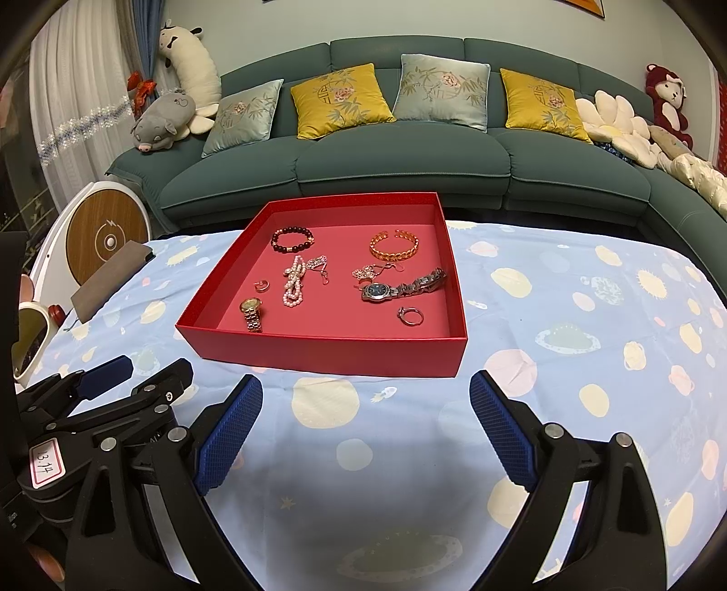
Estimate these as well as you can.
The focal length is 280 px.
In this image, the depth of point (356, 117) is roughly 98.8 cm.
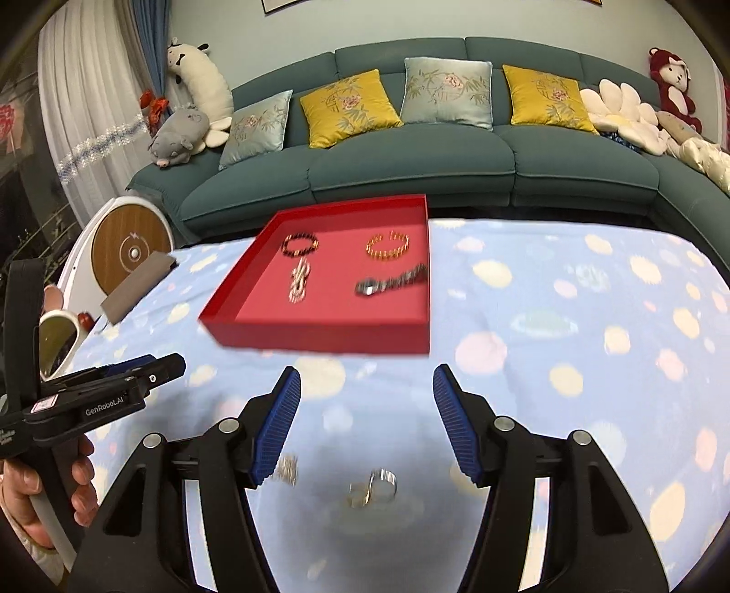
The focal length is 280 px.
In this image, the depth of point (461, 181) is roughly 79.4 cm.
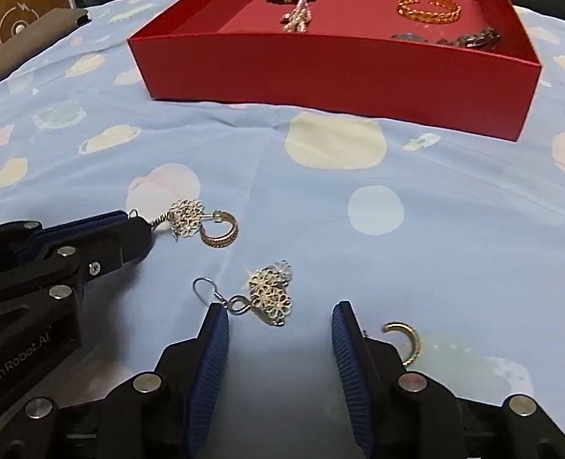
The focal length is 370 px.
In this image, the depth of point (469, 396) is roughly 10.7 cm.
